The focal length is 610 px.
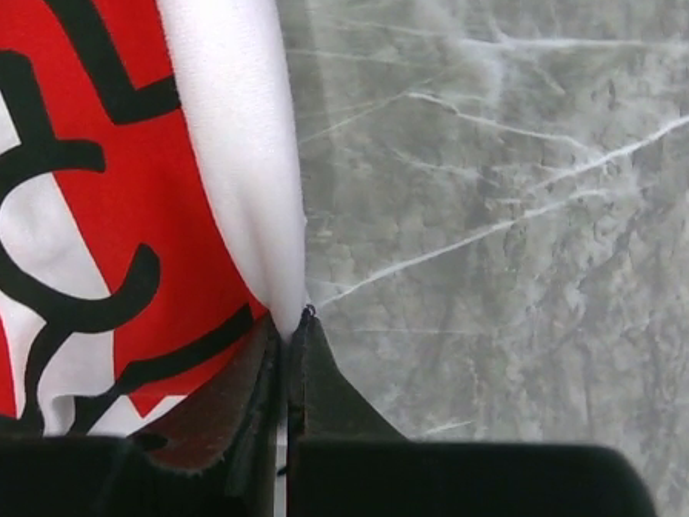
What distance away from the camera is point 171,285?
0.481 ft

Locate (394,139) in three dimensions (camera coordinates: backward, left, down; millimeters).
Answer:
(-159, -13, -31)

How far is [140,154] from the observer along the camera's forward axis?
134 mm

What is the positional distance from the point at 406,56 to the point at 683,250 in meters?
0.117

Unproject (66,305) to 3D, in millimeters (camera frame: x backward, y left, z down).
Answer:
(-144, 68, 11)

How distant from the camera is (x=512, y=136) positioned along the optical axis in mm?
168

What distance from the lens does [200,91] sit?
12.5 centimetres

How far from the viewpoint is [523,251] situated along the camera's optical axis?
0.185m

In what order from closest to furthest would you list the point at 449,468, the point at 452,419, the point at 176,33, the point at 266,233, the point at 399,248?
1. the point at 449,468
2. the point at 176,33
3. the point at 266,233
4. the point at 399,248
5. the point at 452,419

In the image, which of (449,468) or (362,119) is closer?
(449,468)

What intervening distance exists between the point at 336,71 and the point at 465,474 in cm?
12.8

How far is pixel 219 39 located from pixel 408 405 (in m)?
0.128

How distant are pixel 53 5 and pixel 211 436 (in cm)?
9.4

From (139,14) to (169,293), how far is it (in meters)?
0.064

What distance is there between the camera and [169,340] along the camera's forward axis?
152mm

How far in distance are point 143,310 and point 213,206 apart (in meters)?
0.033

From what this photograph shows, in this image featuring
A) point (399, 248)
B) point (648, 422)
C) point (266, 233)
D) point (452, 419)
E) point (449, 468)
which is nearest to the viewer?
point (449, 468)

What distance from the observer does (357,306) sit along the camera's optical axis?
0.177 meters

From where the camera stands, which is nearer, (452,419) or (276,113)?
(276,113)

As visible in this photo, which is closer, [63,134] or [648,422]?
[63,134]

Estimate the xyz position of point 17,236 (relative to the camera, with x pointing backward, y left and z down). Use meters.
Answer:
(-0.134, 0.075, -0.005)

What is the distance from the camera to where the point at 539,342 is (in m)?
0.201

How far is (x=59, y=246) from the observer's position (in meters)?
0.137
